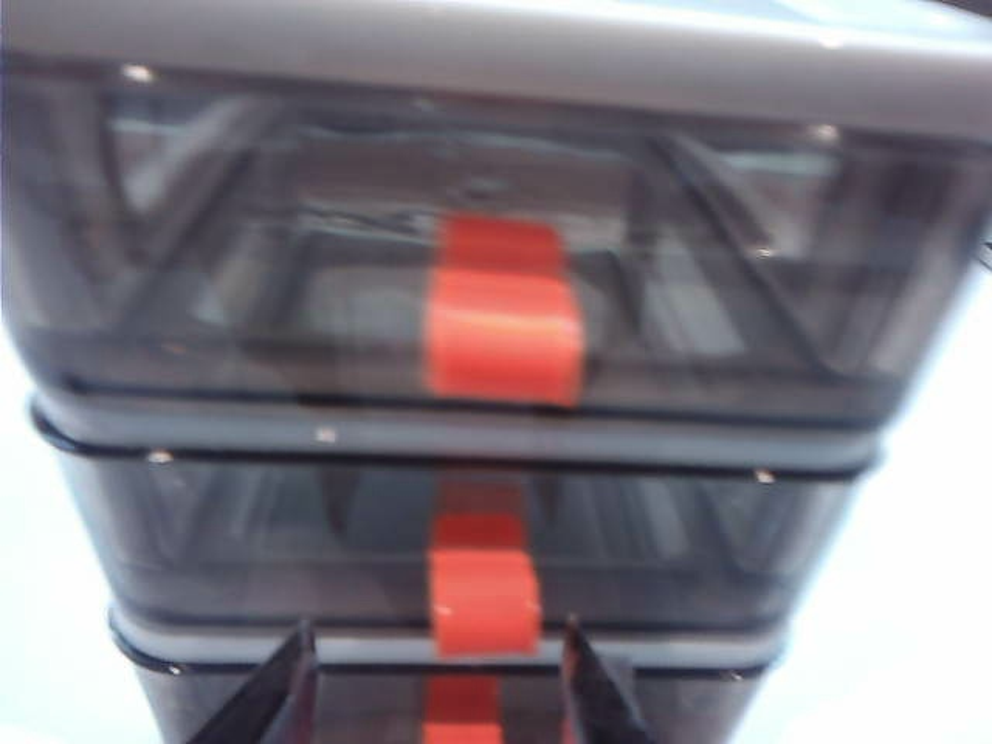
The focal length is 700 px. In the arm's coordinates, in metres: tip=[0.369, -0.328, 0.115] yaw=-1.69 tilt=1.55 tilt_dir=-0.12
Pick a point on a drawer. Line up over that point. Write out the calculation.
Drawer: pixel (496, 334)
Where the gripper would land: below the picture
Offset right in the picture ≈ 0.003 m
Offset up in the picture ≈ 0.008 m
Picture right, in the arm's axes = (cos(yaw), sin(yaw)) = (cos(-1.69), sin(-1.69)) = (-0.119, -0.993)
Picture up, in the arm's axes = (-sin(yaw), cos(yaw)) = (0.993, -0.119)
Move = offset right × picture right + offset up × picture up = 0.003 × (-0.119, -0.993) + 0.008 × (0.993, -0.119) = (0.008, -0.004) m
Goal = tip + move = (0.369, -0.328) + (0.008, -0.004) = (0.377, -0.332) m
Distance to move = √(0.008² + (-0.004)²) = 0.009 m
Lined up before moving (within 0.02 m)? 0.009 < 0.02, so yes
